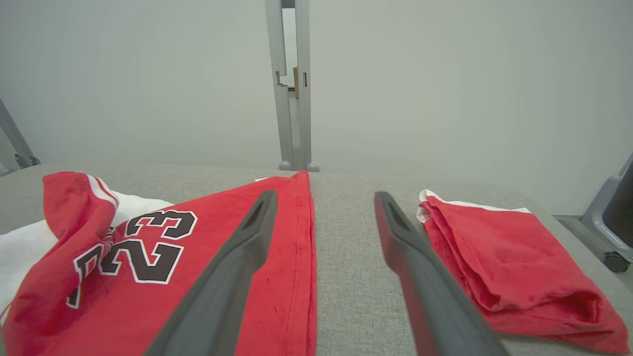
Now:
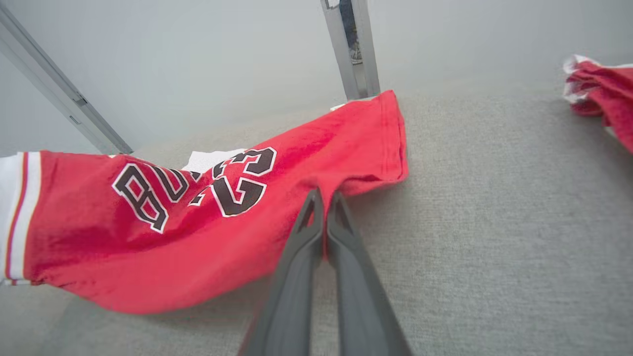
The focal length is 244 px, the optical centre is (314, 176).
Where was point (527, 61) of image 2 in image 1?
[423, 165]
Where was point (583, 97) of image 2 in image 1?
[424, 220]
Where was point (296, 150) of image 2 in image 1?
[216, 217]
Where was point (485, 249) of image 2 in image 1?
[334, 332]
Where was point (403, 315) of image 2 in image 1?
out of view
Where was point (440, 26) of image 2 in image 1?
[363, 125]
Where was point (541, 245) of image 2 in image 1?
[371, 333]
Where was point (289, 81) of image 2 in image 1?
[231, 134]
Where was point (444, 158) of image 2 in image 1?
[329, 248]
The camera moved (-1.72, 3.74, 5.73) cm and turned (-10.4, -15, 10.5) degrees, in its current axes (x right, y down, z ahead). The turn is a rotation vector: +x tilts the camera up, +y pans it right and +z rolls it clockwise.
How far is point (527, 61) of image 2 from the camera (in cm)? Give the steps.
Same point in image 1: (423, 165)
Lens distortion: too large to triangulate
Depth by eye ≈ 53.6 cm
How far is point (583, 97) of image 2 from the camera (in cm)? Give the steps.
Same point in image 1: (424, 220)
Lens distortion: too large to triangulate
Depth by eye ≈ 18.5 cm
